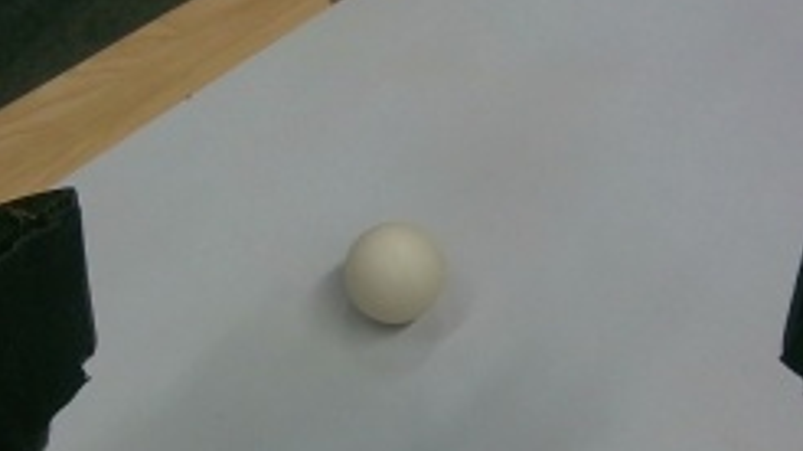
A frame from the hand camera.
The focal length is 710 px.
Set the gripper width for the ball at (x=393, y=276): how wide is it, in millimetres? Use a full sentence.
A grasp on the ball at (x=393, y=276) requires a jaw opening of about 42 mm.

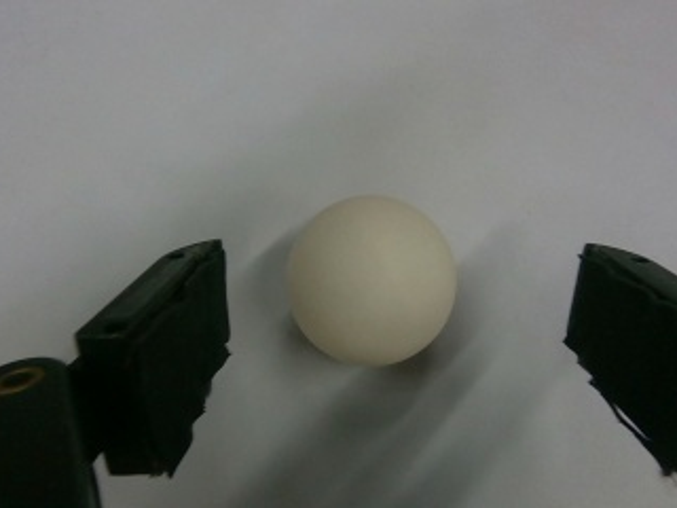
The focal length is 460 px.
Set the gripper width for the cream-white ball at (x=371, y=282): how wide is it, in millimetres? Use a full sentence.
A grasp on the cream-white ball at (x=371, y=282) requires a jaw opening of about 38 mm.

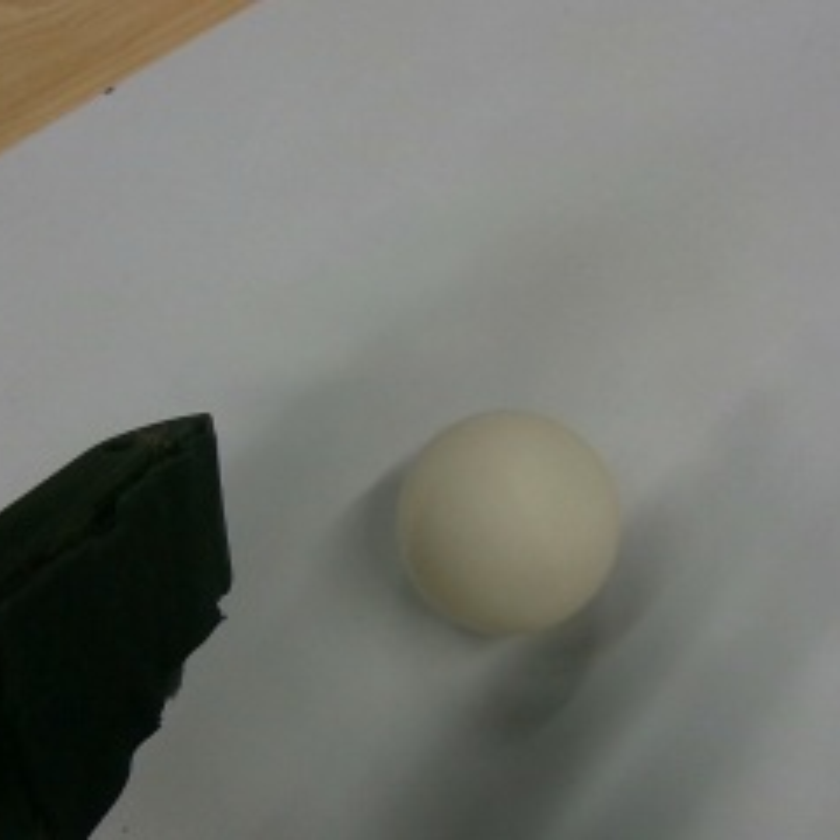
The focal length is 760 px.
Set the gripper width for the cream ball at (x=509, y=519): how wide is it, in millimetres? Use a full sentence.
A grasp on the cream ball at (x=509, y=519) requires a jaw opening of about 38 mm.

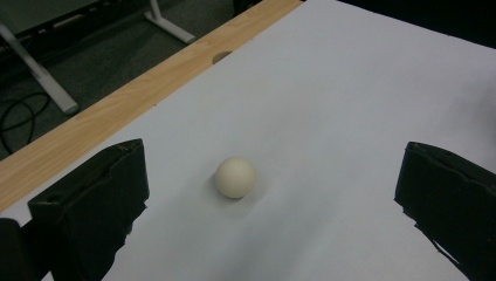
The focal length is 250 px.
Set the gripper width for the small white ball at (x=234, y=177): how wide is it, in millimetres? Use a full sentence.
A grasp on the small white ball at (x=234, y=177) requires a jaw opening of about 43 mm.

